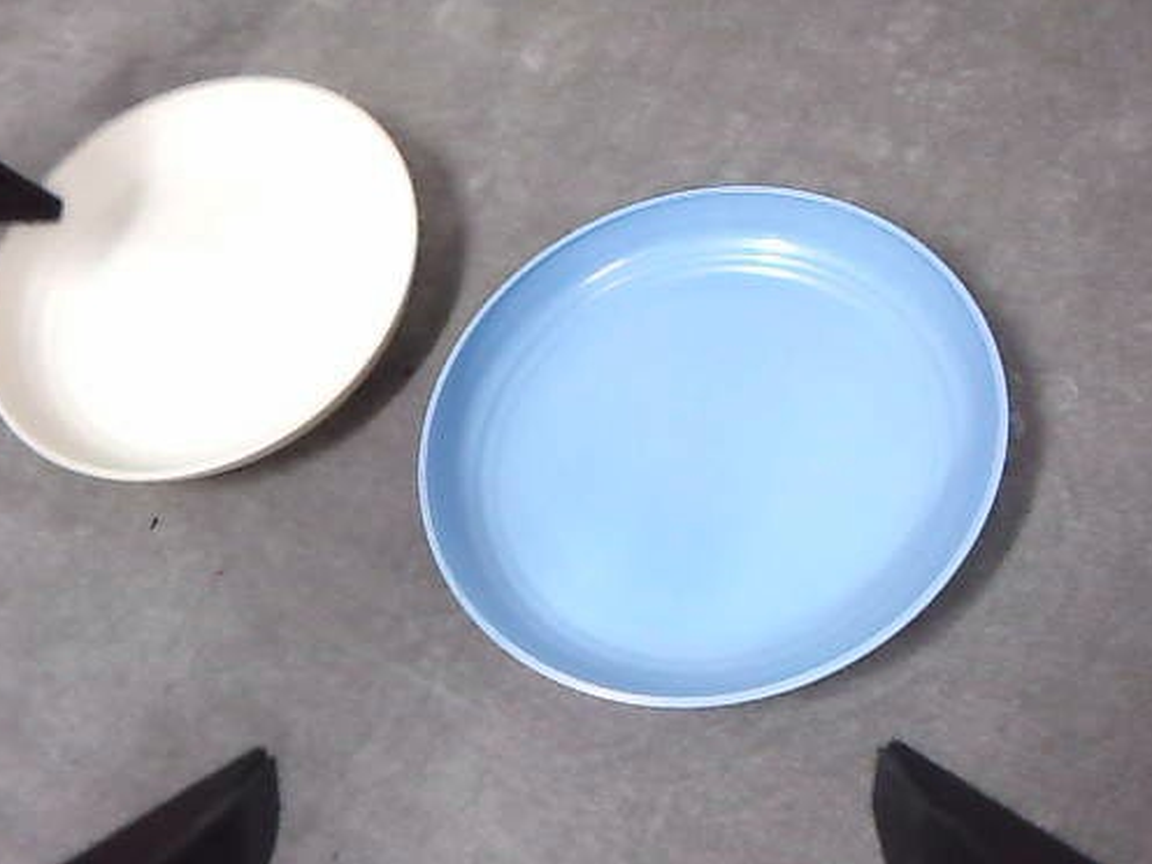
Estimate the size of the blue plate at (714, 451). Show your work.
True size ≈ 19.7 cm
Opposite edges: (421, 447), (1004, 447)
Size in the image = 1004 - 421 = 583 px
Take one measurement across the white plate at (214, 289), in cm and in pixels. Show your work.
True size ≈ 19.9 cm
Opposite edges: (35, 447), (368, 114)
Size in the image = √((368 - 35)² + (447 - 114)²) = 471 px
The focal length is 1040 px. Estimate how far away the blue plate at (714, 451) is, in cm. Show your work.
Distance = focal length × true size / size in the image = 1040 × 19.7 / 583 = 35.1 cm
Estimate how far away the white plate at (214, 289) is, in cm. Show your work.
Distance = focal length × true size / size in the image = 1040 × 19.9 / 471 = 43.9 cm
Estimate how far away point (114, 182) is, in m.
0.499
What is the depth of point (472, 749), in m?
0.357
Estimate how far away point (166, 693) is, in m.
0.399
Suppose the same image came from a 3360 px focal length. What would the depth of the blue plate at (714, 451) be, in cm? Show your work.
Distance = focal length × true size / size in the image = 3360 × 19.7 / 583 = 113.5 cm
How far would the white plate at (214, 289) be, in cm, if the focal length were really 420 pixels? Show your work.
Distance = focal length × true size / size in the image = 420 × 19.9 / 471 = 17.7 cm
